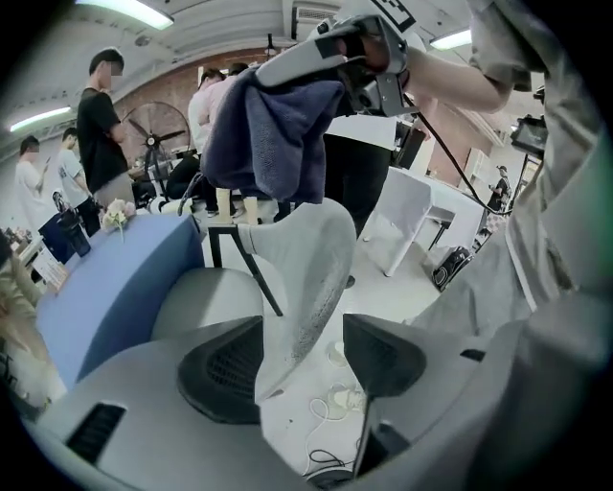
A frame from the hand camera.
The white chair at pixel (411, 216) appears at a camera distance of 81.6 cm.
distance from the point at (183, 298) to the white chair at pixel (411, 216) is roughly 126.4 cm
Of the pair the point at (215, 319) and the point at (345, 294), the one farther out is the point at (345, 294).
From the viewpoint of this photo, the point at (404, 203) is 87.3 cm away.
